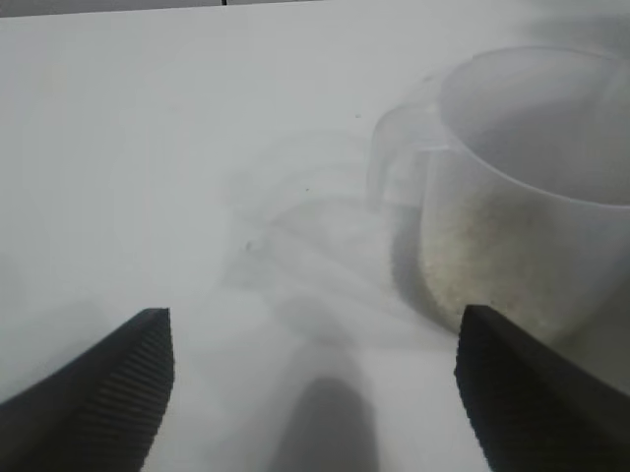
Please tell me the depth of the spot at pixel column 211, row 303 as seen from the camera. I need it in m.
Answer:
Estimated at 0.193 m.
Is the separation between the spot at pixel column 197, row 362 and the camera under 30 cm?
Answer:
yes
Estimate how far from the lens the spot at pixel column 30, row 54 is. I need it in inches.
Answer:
Close to 12.7 in.
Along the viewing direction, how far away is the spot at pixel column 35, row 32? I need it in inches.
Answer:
I'd estimate 13.5 in.
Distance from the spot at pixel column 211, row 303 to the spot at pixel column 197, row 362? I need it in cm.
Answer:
About 2.4 cm, straight-line.
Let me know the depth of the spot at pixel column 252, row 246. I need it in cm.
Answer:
I'd say 21.1 cm.
